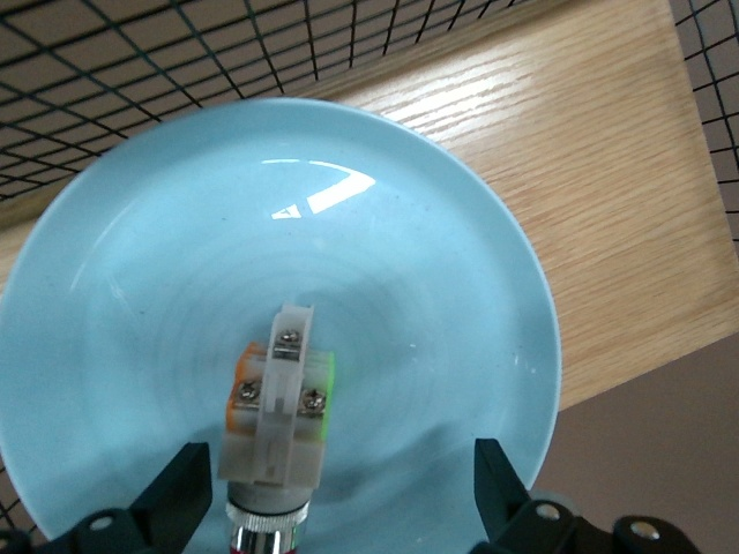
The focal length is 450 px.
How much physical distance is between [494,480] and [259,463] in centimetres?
6.7

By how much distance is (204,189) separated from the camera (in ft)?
0.495

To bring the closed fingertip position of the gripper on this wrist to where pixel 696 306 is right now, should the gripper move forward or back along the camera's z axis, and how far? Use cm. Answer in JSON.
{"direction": "forward", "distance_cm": 1.9}

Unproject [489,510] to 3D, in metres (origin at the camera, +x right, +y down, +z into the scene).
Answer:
(0.034, 0.067, 0.131)

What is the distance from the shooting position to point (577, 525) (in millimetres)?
101

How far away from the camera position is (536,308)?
0.163 meters

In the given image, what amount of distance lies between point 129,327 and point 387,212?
0.326ft

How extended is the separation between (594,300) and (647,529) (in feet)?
0.328

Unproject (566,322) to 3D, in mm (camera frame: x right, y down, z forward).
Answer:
(77, 16, 179)

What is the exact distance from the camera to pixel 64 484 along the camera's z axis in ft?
0.484

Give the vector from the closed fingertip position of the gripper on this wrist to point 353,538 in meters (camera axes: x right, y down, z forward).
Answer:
(0.003, 0.038, 0.010)

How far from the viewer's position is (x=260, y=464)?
0.130 m

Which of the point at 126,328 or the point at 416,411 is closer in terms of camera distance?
the point at 126,328

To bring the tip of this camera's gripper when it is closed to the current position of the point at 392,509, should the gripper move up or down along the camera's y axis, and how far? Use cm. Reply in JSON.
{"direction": "down", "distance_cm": 2.8}

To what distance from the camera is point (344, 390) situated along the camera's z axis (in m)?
0.170

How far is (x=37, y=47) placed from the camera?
0.588ft

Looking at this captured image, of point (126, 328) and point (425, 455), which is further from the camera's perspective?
point (425, 455)

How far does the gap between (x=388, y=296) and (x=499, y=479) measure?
2.88 inches

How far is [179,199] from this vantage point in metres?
0.150

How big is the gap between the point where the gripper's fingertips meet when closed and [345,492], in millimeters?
24

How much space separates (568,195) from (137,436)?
18.5 cm

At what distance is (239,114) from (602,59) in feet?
0.442

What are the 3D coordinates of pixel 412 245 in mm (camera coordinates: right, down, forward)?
(15, -14, 166)

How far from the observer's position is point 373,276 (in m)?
0.166

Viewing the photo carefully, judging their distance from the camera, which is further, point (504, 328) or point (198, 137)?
point (504, 328)
